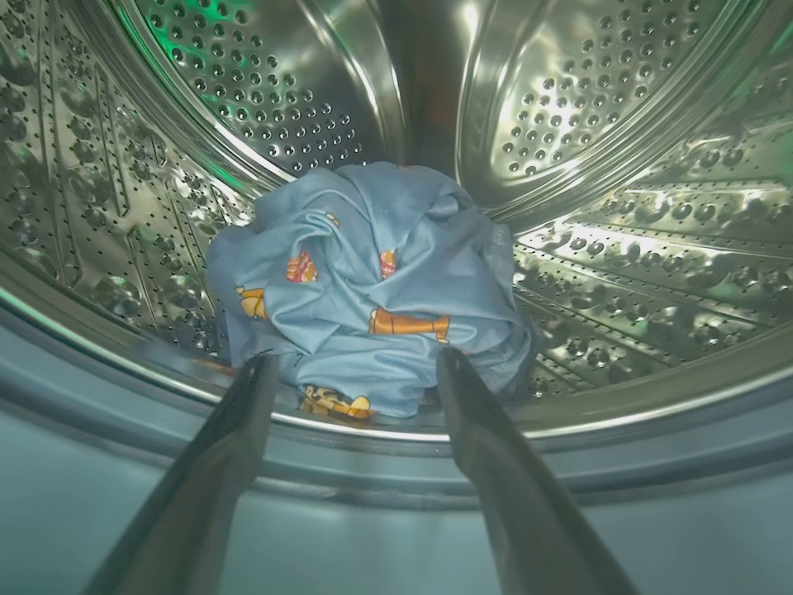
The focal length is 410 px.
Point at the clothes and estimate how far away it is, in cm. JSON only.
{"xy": [368, 281], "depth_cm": 17.7}
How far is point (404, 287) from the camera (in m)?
0.180
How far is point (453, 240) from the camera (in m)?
0.192
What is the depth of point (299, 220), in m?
0.169
